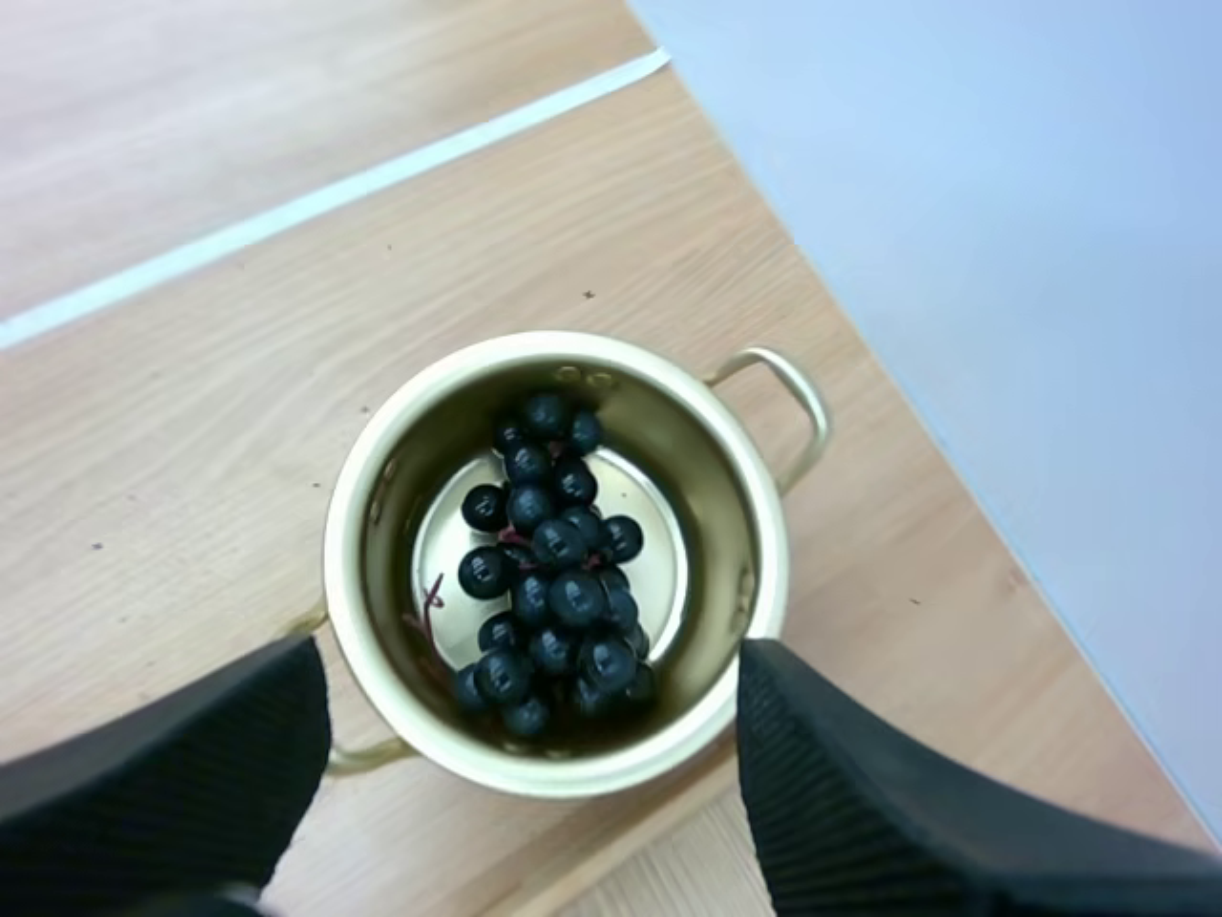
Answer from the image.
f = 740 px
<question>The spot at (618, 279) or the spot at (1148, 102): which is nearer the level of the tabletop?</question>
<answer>spot at (618, 279)</answer>
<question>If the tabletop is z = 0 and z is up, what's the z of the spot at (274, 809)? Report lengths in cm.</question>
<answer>21.7</answer>
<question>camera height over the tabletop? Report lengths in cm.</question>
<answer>33.1</answer>
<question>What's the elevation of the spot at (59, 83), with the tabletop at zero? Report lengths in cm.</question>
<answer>0.0</answer>
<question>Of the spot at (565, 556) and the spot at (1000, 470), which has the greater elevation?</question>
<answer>spot at (565, 556)</answer>
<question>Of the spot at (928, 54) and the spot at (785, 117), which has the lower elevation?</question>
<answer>spot at (785, 117)</answer>
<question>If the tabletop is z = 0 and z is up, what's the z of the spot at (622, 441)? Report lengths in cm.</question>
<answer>1.6</answer>
